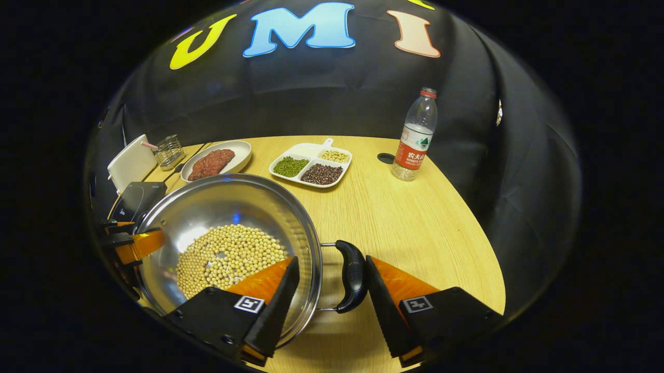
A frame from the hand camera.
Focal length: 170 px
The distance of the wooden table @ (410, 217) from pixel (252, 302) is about 26.5 cm.
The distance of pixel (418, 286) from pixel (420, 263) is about 13.2 cm.
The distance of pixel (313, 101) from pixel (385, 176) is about 35.2 cm.
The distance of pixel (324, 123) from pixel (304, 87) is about 15.7 cm.
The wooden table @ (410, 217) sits 26.1 cm from the camera.
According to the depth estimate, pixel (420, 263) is 19.1 cm from the camera.
